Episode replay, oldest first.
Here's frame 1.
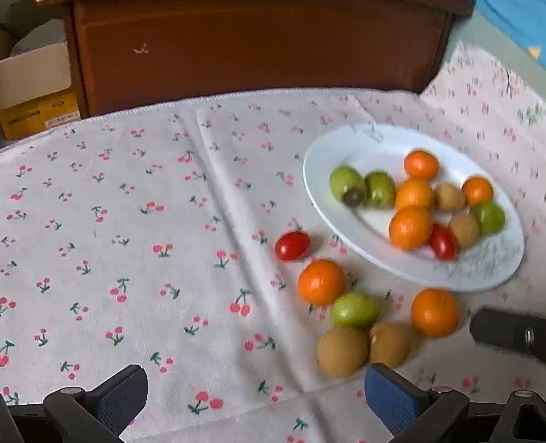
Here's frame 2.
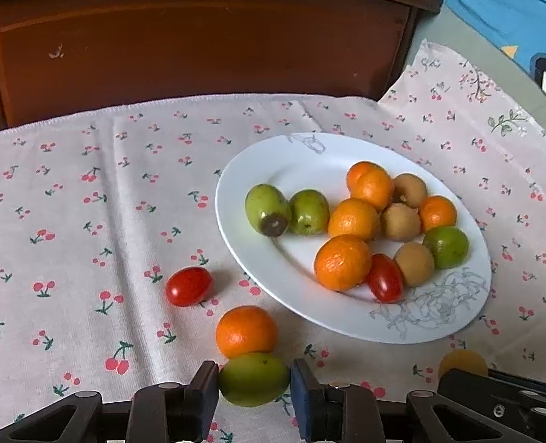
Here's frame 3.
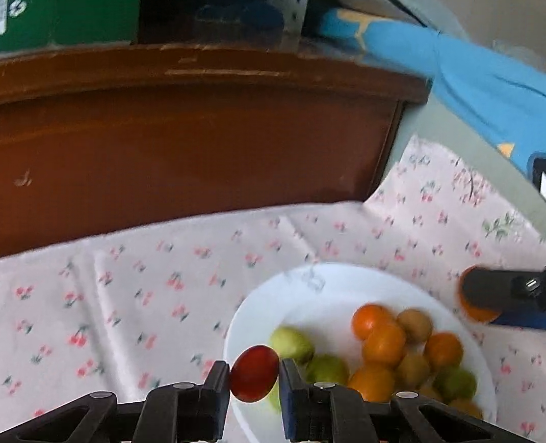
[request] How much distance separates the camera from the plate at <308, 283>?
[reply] 29.9 cm
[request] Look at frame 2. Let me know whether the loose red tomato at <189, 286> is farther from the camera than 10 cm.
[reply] yes
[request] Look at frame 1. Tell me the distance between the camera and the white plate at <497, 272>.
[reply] 25.2 cm
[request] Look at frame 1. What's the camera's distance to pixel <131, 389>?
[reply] 11.1 cm
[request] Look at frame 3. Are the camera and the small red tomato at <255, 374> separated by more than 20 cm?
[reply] no
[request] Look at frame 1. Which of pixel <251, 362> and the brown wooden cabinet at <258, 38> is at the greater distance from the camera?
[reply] the brown wooden cabinet at <258, 38>
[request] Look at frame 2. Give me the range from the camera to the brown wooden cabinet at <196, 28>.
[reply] 31.8 cm
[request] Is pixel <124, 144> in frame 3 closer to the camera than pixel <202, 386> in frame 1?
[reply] no
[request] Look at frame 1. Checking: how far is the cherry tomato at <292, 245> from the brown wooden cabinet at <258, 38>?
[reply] 24.8 cm
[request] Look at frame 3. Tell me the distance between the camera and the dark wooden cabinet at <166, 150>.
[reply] 30.1 cm
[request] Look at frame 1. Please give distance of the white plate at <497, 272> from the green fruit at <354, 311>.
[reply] 13.3 cm
